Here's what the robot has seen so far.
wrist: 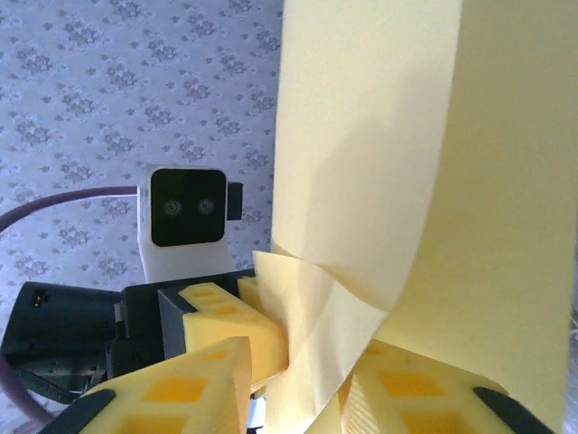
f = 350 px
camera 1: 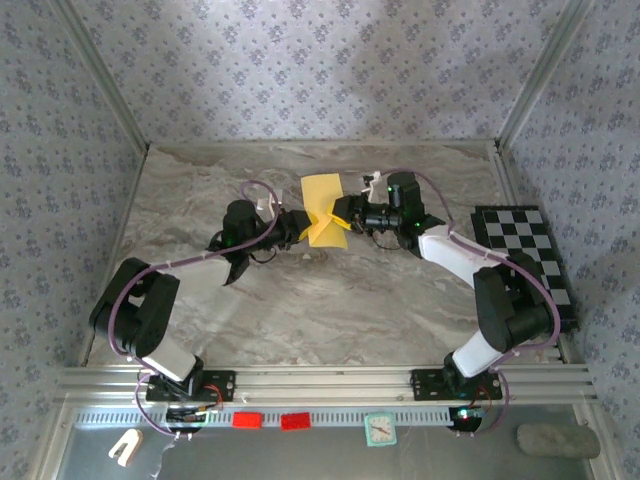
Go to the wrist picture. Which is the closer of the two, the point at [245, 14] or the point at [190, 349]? the point at [190, 349]
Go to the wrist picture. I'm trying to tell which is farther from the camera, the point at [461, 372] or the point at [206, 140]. the point at [206, 140]
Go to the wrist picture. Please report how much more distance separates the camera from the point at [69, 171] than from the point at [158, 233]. approximately 411mm
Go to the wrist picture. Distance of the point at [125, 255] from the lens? approximately 636mm
